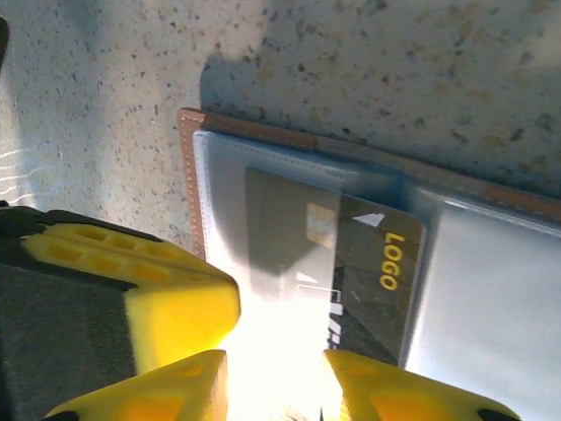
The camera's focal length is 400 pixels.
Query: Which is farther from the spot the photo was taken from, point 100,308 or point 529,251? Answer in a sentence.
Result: Of the two, point 100,308 and point 529,251, the farther is point 100,308.
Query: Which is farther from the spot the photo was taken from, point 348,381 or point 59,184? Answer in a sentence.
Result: Of the two, point 348,381 and point 59,184, the farther is point 59,184.
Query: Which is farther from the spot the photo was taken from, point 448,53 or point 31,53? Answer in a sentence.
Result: Of the two, point 448,53 and point 31,53, the farther is point 31,53.
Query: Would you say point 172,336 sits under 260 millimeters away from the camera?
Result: yes
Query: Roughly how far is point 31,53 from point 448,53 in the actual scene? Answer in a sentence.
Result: A string stretched from point 31,53 to point 448,53 would measure 236 millimeters.
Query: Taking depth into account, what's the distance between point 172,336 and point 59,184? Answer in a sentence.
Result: The estimated distance from point 59,184 to point 172,336 is 215 millimeters.
